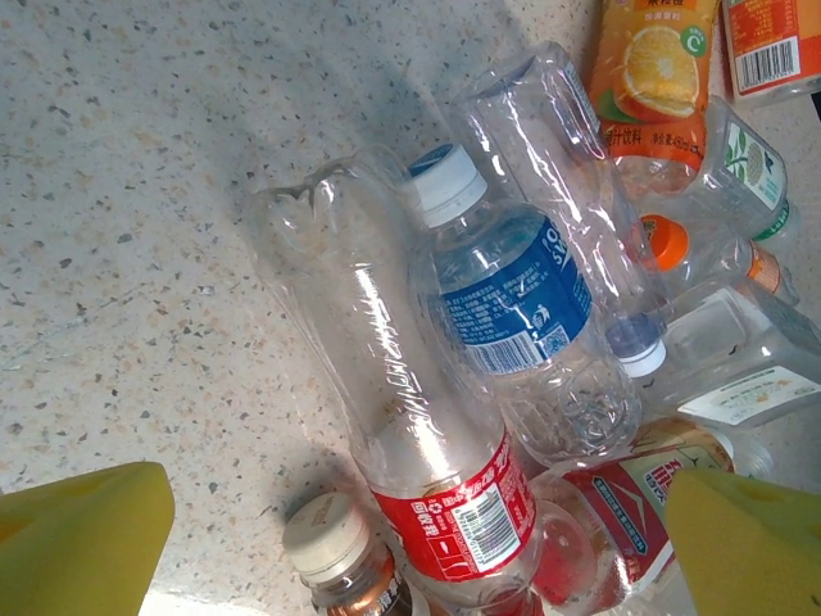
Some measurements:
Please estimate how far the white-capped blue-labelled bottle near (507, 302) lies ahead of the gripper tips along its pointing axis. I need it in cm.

Close to 10.3 cm.

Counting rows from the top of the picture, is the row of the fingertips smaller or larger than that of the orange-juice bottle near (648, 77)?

The row number is larger for the fingertips.

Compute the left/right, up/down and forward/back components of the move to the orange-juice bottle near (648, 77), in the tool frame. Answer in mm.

Move the gripper 111 mm to the right, 63 mm up and 201 mm forward.

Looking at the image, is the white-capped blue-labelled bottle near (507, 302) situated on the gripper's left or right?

The answer is right.

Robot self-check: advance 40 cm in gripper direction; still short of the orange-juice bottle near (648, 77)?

no

